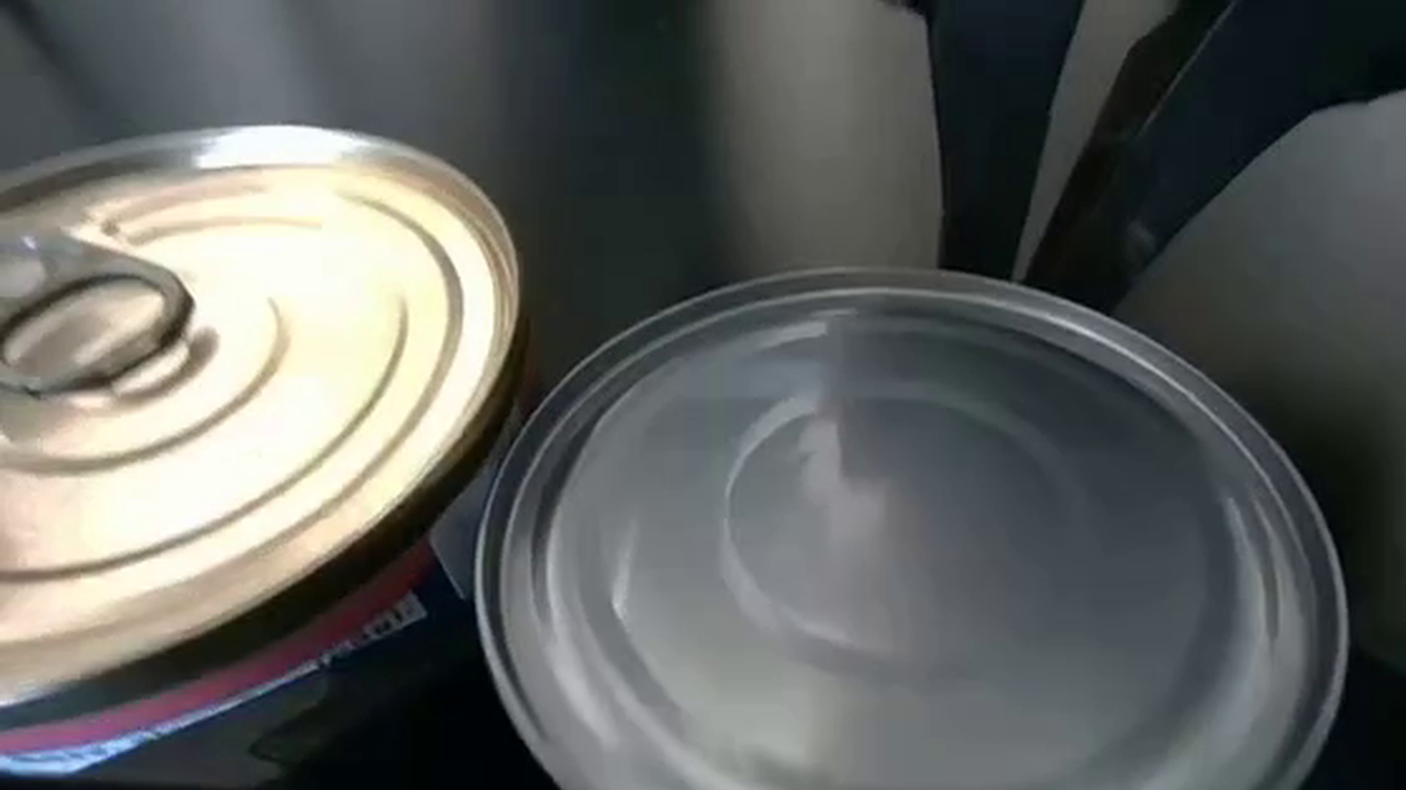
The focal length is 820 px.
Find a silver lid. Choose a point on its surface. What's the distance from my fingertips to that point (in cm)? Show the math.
Where the fingertips would meet: at (887, 598), depth ≈ 11.0 cm
Silver lid: at (914, 625), depth ≈ 8.5 cm
Forward = object depth − fingertip depth = 8.5 − 11.0 = -2.5 cm
Right of the fingertips ≈ 0.1 cm
Down from the fingertips ≈ -0.1 cm
Total distance = √(forward² + right² + down²) = √((-2.5)² + 0.1² + (-0.1)²) = 2.5 cm
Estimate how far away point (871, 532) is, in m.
0.091
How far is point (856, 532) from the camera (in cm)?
9.1
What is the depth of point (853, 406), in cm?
9.8
